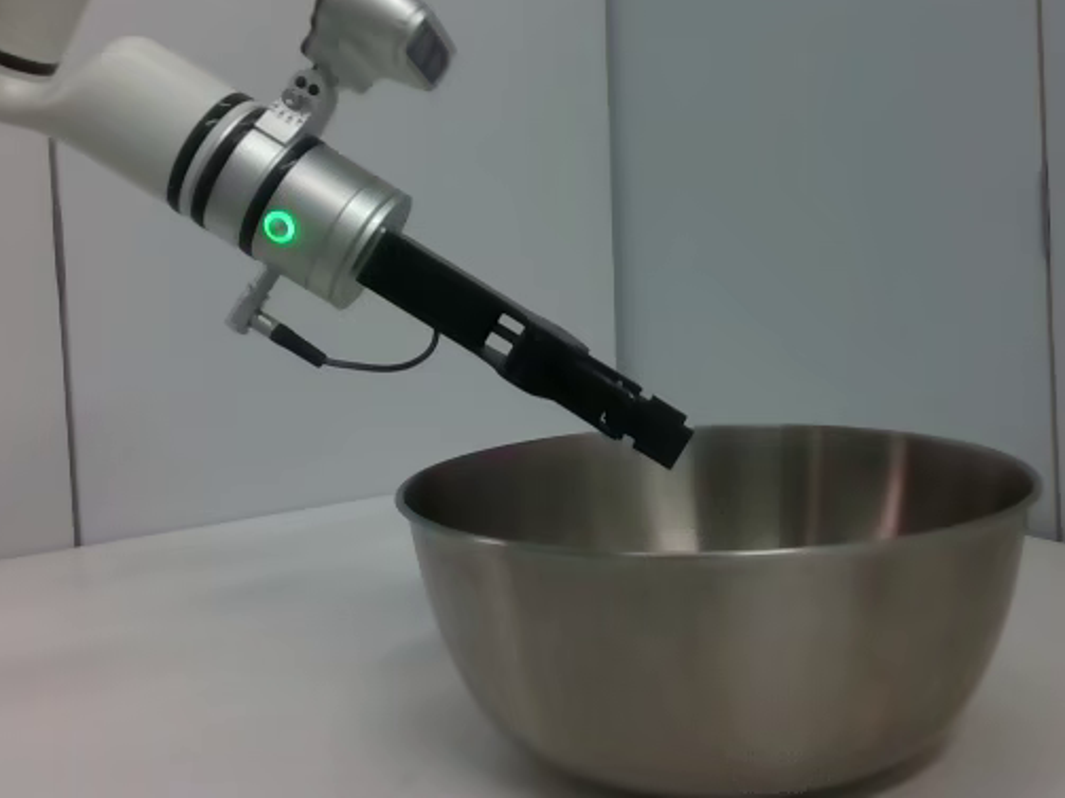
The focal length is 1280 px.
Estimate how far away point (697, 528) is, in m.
0.549
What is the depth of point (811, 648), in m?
0.356
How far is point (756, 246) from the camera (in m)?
0.898
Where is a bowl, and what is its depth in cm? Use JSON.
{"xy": [767, 617], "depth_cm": 35.1}
